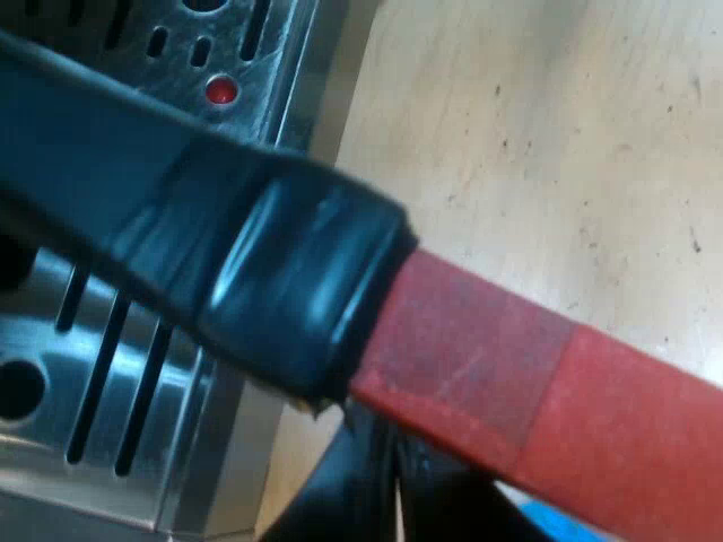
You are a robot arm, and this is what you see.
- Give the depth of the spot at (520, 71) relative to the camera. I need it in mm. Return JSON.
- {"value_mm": 301}
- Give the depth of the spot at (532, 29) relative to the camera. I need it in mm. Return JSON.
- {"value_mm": 306}
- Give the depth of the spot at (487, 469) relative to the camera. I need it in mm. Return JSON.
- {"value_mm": 90}
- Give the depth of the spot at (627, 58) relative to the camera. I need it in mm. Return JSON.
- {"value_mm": 303}
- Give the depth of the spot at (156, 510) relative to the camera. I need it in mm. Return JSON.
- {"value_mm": 204}
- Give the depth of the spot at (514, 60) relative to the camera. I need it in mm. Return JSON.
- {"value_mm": 303}
